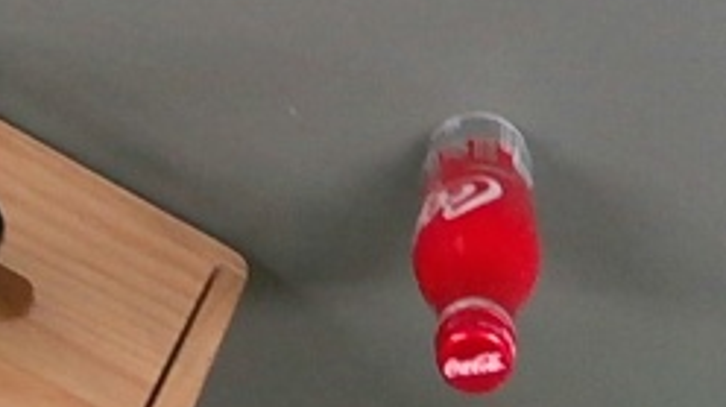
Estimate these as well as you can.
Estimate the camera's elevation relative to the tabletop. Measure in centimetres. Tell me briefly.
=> It's 51.7 cm up.
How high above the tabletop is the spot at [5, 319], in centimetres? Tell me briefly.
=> Its height is 14.6 cm.
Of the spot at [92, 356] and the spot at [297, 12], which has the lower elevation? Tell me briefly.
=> It's the spot at [297, 12].
